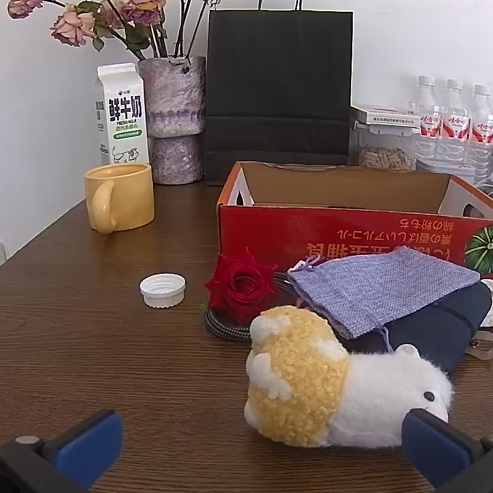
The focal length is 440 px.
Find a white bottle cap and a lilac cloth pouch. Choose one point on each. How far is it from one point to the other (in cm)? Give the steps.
White bottle cap: at (162, 290), depth ≈ 38.4 cm
Lilac cloth pouch: at (377, 288), depth ≈ 35.0 cm
Offset in the image plane ≈ 18.2 cm
Depth offset = 38.4 − 35.0 = 3.4 cm
Distance = √(offset in the image plane² + depth offset²) = √(18.2² + 3.4²) = 18.5 cm
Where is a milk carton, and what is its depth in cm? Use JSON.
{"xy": [119, 112], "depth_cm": 66.3}
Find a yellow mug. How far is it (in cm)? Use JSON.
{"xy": [118, 197], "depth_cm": 54.1}
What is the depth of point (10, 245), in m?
0.97
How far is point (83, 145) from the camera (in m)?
0.85
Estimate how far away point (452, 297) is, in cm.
32.5
